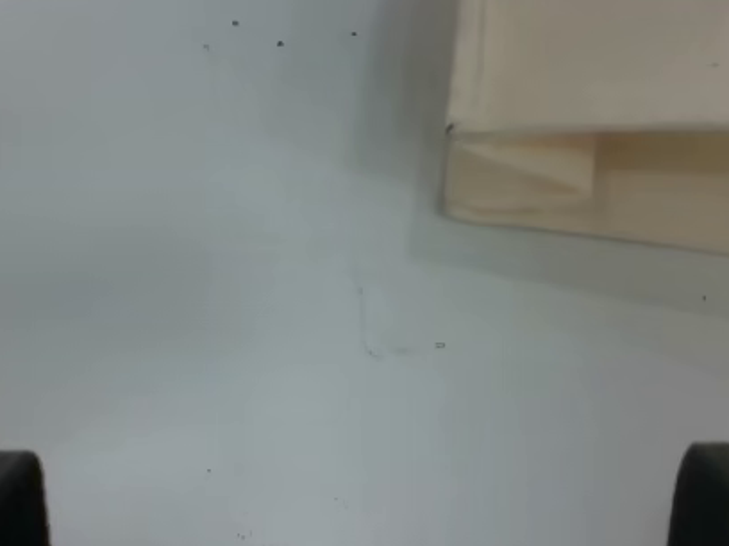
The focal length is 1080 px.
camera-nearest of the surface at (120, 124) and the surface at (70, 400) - the surface at (70, 400)
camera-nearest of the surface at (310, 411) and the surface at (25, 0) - the surface at (310, 411)
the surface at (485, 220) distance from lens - 39.9 centimetres
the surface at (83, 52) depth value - 43.3 centimetres
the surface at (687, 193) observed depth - 40.2 centimetres
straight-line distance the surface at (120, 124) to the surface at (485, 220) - 14.5 centimetres
